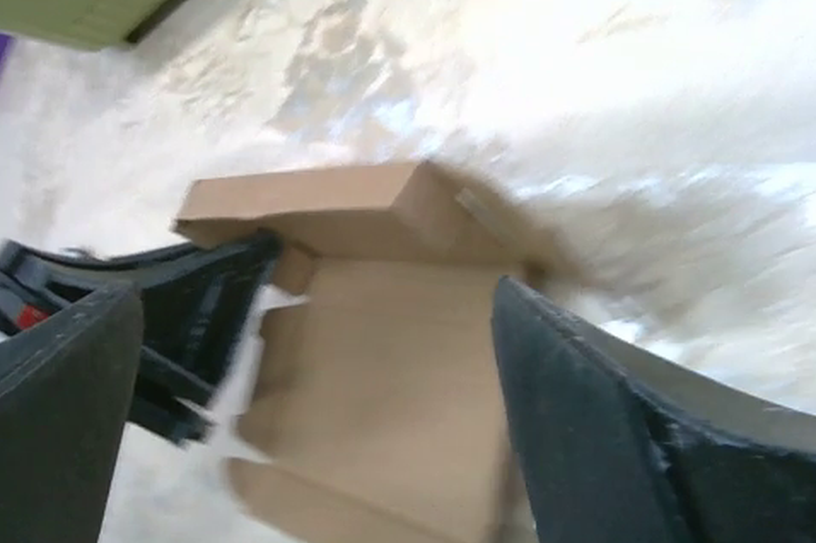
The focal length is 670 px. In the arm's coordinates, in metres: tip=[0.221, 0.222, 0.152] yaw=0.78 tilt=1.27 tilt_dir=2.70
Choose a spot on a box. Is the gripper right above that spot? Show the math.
Box: pixel (373, 415)
Where the gripper would land: (604, 328)
Error right in the image: about -0.097 m
Error up in the image: about -0.033 m
Image right, in the arm's axes = (cos(yaw), sin(yaw)) = (cos(0.78), sin(0.78)) = (0.711, 0.703)
Image up, in the arm's axes = (-sin(yaw), cos(yaw)) = (-0.703, 0.711)
Move = error right * image right + error up * image up = -0.097 * (0.711, 0.703) + (-0.033) * (-0.703, 0.711) = (-0.046, -0.092) m
Goal = tip + move = (0.221, 0.222) + (-0.046, -0.092) = (0.175, 0.130) m
Length of the move = sqrt((-0.046)^2 + (-0.092)^2) = 0.103 m
Lined up (within 0.02 m)? 0.103 >= 0.02, so no
